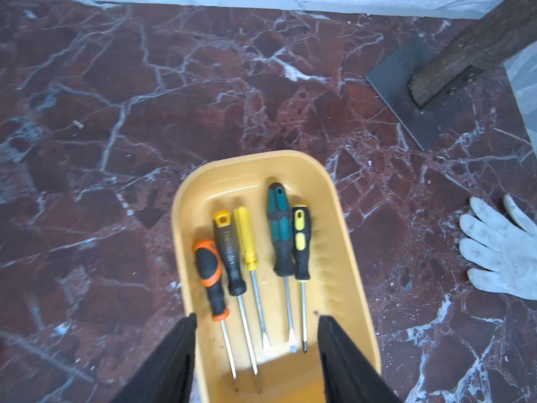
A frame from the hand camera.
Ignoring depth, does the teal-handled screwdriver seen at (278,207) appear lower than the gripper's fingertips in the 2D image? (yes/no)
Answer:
No
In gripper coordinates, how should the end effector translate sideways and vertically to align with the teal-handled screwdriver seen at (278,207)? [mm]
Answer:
Right 26mm and down 35mm
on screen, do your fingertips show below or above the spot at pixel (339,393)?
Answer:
Above
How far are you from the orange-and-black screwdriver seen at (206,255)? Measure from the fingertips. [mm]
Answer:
Roughly 152mm
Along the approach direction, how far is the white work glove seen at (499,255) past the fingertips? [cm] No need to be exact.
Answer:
Roughly 21cm
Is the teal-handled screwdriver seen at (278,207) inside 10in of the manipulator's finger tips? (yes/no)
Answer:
Yes
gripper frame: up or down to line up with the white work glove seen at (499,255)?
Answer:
Down
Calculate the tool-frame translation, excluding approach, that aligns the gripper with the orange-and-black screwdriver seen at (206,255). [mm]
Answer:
Left 51mm and down 68mm
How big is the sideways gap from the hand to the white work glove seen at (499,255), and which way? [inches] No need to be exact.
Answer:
Right 14in
